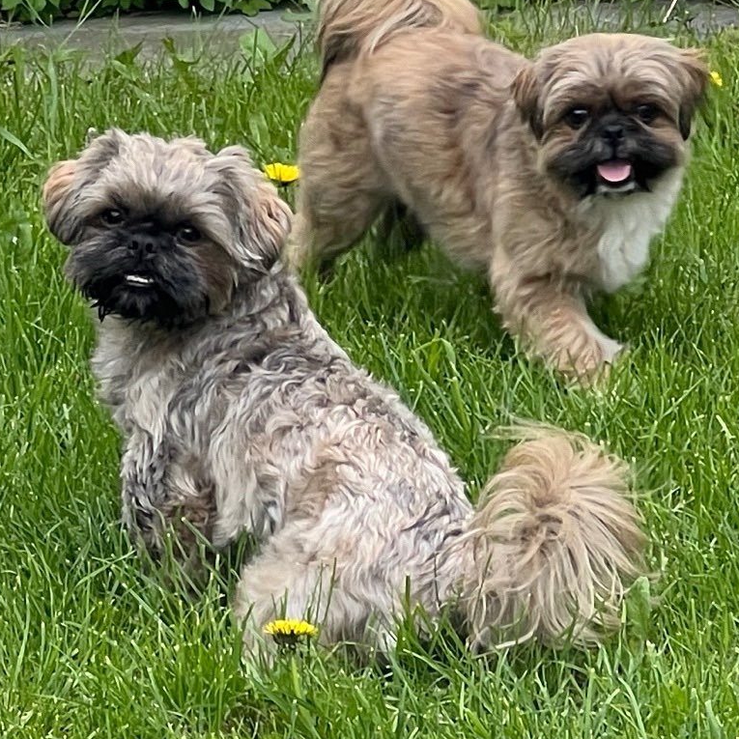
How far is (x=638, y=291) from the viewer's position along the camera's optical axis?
484 cm

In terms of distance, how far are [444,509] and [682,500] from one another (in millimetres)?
577

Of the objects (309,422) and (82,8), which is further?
(82,8)

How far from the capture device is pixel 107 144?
3.49 meters

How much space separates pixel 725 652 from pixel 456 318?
6.16 feet

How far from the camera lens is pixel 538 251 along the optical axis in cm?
465

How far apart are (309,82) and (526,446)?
10.0 feet

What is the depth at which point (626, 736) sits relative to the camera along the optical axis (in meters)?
2.75

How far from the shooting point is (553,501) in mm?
2907

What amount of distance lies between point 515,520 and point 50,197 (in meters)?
1.21

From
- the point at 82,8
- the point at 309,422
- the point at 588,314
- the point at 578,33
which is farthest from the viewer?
the point at 82,8

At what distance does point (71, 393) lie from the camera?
4.10 metres

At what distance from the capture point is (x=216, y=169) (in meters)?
3.44

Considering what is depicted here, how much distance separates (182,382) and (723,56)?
9.71 ft

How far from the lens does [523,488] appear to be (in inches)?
116

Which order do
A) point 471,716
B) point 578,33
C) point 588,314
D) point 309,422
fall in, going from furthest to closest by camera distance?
point 578,33 → point 588,314 → point 309,422 → point 471,716

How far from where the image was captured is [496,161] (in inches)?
189

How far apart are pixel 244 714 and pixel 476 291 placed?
226 cm

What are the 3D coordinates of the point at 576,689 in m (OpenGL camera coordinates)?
(0.34, -0.53, -3.00)

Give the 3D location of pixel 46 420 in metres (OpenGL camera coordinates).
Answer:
(-0.71, -0.11, -3.97)

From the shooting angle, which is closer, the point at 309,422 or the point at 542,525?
the point at 542,525

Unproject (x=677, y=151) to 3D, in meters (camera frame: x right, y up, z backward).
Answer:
(0.76, 0.54, -4.44)

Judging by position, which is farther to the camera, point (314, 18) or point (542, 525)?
point (314, 18)
